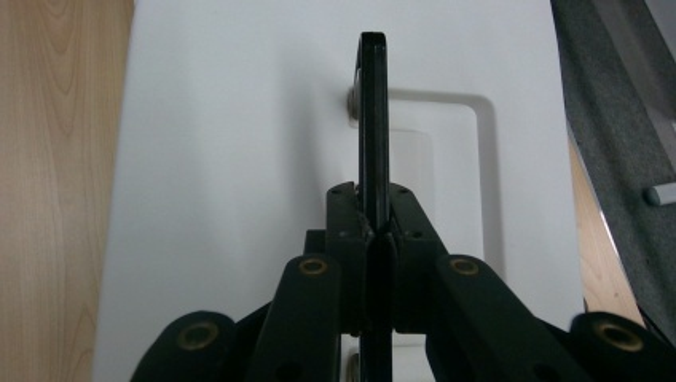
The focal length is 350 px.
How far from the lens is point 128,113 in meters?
0.142

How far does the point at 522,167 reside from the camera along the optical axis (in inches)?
7.09

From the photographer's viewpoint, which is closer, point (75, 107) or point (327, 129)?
point (327, 129)

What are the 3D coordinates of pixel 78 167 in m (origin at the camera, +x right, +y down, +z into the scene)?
(-0.211, -0.019, 0.281)

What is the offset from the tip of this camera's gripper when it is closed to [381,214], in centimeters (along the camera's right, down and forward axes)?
(0.3, 0.0, -2.1)

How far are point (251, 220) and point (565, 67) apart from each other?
149.9 centimetres

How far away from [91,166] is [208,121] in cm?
19.5

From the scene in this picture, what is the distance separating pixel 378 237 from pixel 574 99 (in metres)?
1.467

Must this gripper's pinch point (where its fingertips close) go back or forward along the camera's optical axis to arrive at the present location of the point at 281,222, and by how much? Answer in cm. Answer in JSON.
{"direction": "forward", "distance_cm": 4.1}

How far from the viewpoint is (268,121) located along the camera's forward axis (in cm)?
16.1

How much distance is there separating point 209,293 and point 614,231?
1367 mm

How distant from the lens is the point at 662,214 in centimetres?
118.9

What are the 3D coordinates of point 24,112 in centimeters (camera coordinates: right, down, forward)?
(-25.7, -6.4, 28.3)

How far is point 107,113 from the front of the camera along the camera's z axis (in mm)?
296

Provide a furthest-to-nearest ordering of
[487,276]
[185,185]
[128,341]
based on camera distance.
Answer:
[185,185] > [128,341] > [487,276]

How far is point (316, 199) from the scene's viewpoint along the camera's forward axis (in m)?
0.161

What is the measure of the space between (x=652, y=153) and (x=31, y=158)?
1702mm

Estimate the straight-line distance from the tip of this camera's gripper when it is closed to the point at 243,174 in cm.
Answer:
6.6

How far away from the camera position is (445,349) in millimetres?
67

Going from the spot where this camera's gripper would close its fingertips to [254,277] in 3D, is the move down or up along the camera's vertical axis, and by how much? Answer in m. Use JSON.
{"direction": "down", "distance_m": 0.029}

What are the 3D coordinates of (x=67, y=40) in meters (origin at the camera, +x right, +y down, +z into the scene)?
(-0.239, -0.133, 0.304)

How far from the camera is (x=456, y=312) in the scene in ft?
0.201

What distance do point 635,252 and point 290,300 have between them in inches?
56.86

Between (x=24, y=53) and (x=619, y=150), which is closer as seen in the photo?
(x=24, y=53)

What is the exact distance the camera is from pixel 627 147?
1.232m

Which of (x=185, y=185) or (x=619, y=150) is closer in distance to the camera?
(x=185, y=185)

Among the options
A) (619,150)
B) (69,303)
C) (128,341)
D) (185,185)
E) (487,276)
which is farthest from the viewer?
(619,150)
